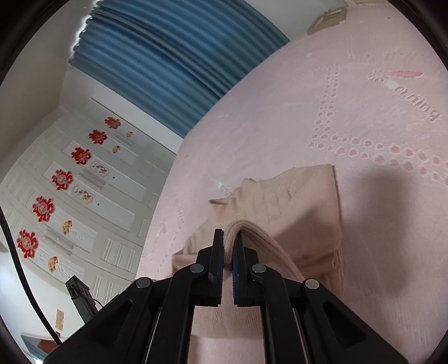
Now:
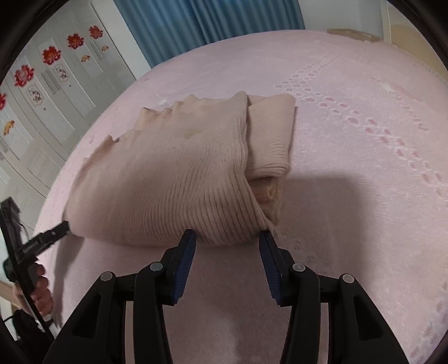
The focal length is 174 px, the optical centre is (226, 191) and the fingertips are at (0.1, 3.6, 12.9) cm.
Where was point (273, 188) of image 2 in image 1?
[335, 258]
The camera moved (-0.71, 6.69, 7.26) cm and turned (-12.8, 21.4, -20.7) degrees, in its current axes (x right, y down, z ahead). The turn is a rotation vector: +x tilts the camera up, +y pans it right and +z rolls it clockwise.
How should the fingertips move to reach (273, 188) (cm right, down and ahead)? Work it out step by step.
Same point in image 1: (335, 258)
Lens distortion: too large to triangulate
Depth ≈ 14.2 cm
Right of the camera = (x - centre x) * depth / focal length = (273 - 226) * 14.2 / 174 = 3.8 cm
Down from the camera = (y - centre y) * depth / focal length = (188 - 191) * 14.2 / 174 = -0.2 cm
From the fingertips = (right, down, depth) - fingertips = (3.8, -0.2, 14.2) - (0.1, 3.6, 12.9) = (3.7, -3.8, 1.3) cm
Would closing now pinch that exact spot? no
